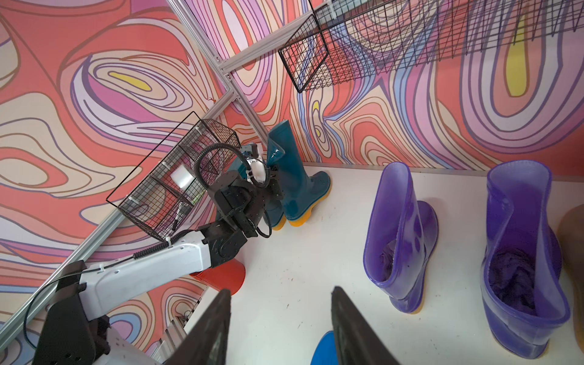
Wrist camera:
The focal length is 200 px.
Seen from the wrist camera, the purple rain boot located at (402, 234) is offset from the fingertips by 15.0 cm right.
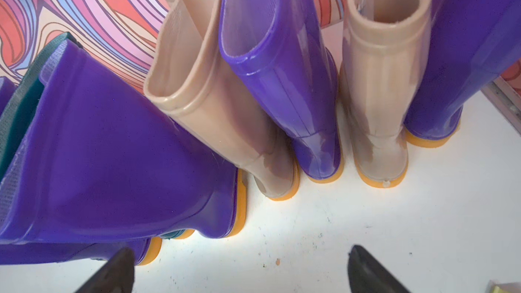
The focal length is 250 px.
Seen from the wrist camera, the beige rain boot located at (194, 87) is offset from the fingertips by 2.9 cm left.
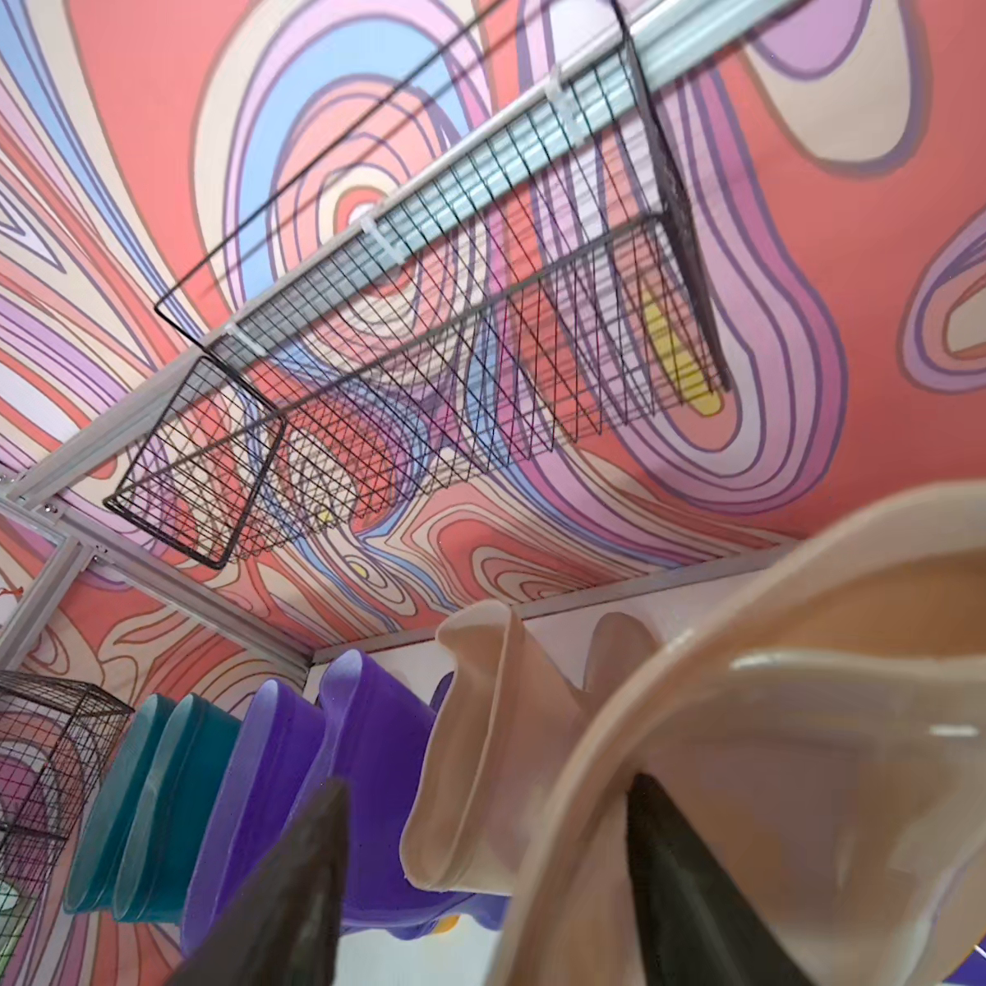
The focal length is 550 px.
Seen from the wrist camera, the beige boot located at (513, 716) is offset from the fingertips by 1.3 cm right.
